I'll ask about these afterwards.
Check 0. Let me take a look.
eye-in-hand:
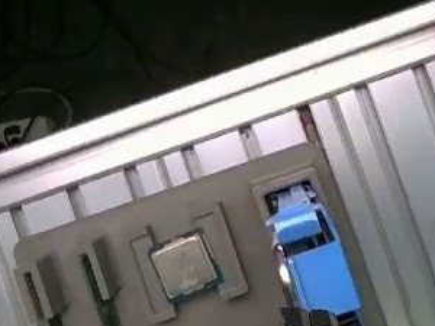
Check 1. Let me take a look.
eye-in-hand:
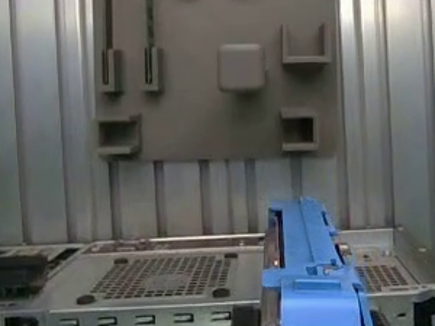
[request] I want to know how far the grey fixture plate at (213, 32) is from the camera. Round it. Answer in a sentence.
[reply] I'd estimate 49 cm.
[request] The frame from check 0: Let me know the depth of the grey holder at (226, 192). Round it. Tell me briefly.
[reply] Roughly 37 cm from the viewpoint.
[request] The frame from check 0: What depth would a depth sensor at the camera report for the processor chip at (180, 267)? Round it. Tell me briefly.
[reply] 36 cm or so.
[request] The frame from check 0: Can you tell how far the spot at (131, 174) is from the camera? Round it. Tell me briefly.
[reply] Looks like 39 cm.
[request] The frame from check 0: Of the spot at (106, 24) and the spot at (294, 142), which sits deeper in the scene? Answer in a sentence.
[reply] The spot at (106, 24) is further.
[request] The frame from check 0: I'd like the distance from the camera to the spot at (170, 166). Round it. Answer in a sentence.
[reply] It's about 38 cm away.
